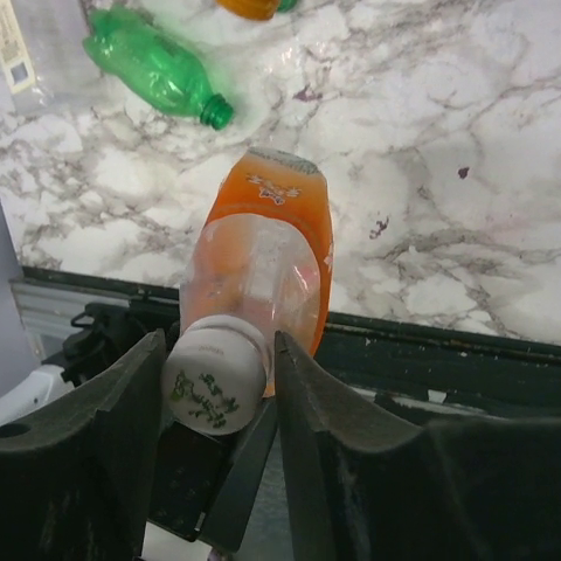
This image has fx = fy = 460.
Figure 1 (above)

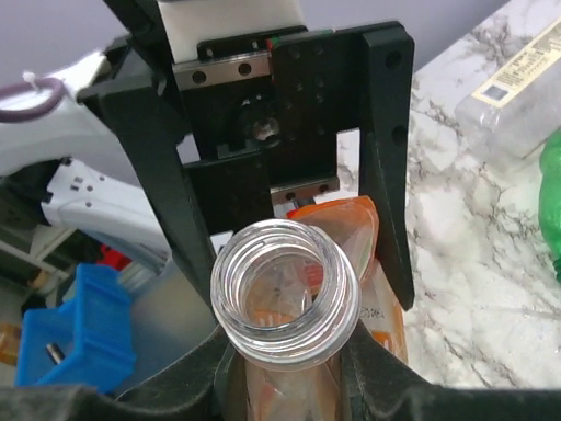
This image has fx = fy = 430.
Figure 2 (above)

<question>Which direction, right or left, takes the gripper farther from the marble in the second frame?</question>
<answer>left</answer>
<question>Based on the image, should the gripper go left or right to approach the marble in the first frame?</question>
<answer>right</answer>
